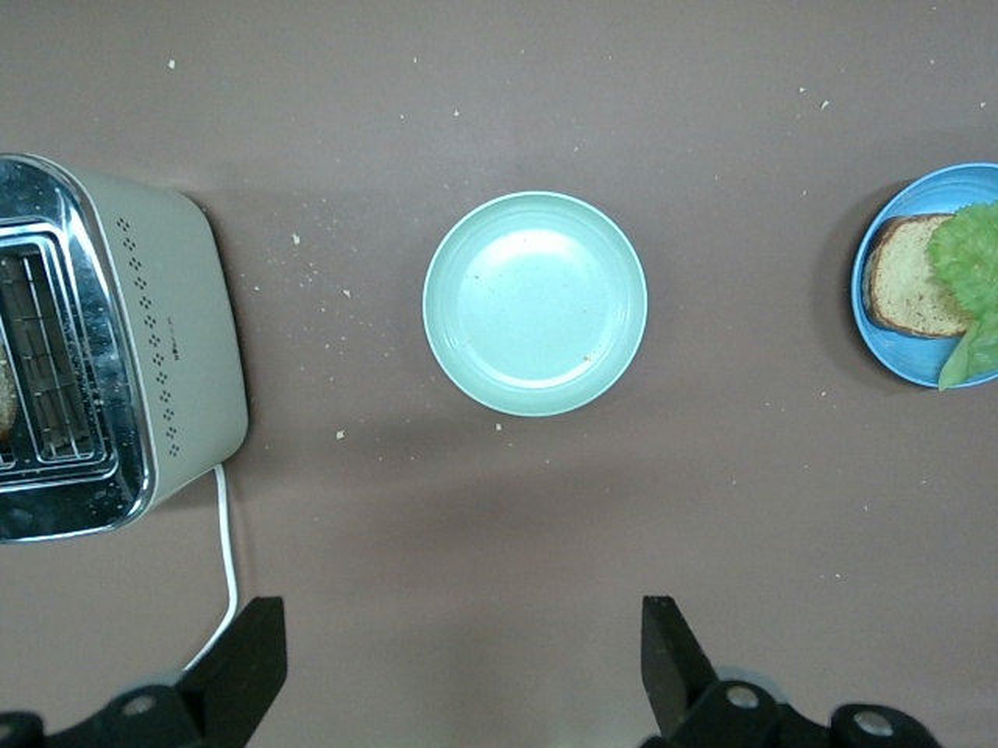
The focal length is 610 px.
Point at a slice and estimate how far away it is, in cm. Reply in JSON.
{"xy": [906, 299], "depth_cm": 53.7}
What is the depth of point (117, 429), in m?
0.389
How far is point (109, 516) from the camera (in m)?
0.401
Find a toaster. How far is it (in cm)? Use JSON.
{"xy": [122, 393], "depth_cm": 38.6}
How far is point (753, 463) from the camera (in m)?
0.586
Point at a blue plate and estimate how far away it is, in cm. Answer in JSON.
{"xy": [535, 295], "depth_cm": 55.0}
